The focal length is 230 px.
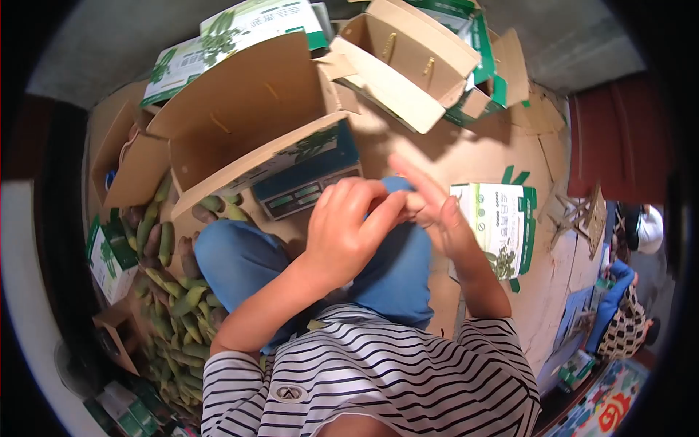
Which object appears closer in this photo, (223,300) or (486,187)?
(223,300)

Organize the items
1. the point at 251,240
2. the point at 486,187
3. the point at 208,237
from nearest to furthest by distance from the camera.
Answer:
the point at 208,237, the point at 251,240, the point at 486,187

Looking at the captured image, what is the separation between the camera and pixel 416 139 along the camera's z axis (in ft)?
2.38

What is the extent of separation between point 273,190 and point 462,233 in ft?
1.86

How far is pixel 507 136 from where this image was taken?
0.73 meters

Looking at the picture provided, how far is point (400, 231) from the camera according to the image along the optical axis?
11.59 inches

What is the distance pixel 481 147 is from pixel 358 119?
0.51 meters

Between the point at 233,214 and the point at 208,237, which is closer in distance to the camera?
the point at 208,237

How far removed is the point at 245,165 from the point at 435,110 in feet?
1.50

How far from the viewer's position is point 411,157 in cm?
73.5

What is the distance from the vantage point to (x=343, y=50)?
1.472ft

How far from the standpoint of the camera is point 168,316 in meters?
0.73

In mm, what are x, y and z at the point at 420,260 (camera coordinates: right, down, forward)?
(121, 56, 323)

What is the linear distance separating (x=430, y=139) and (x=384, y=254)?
58.9 cm

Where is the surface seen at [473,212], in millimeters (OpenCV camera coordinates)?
(422, -37, 620)

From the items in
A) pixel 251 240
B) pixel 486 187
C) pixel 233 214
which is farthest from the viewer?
pixel 233 214

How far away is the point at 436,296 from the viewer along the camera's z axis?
85.4cm

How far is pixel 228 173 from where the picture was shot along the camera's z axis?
0.33 metres

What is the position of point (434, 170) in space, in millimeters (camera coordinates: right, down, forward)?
(343, -196, 750)

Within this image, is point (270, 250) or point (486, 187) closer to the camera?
point (270, 250)

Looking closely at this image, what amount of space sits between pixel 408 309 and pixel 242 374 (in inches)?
11.96

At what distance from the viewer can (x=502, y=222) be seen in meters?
0.63

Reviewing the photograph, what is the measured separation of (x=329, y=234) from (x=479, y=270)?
18.7 cm
